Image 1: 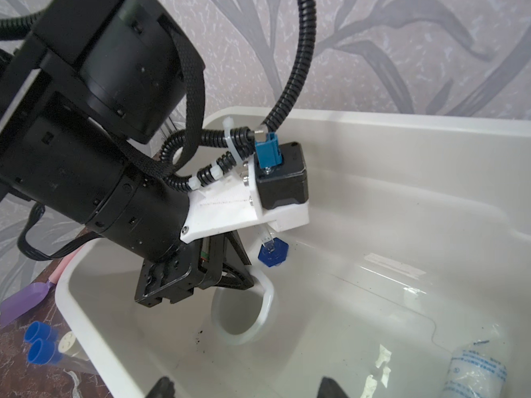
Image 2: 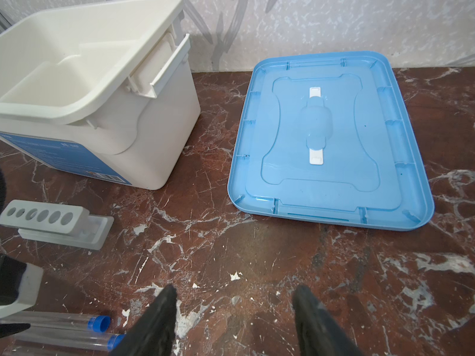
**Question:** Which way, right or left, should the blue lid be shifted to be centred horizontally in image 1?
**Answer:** Right.

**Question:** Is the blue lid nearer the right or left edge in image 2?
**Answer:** Right.

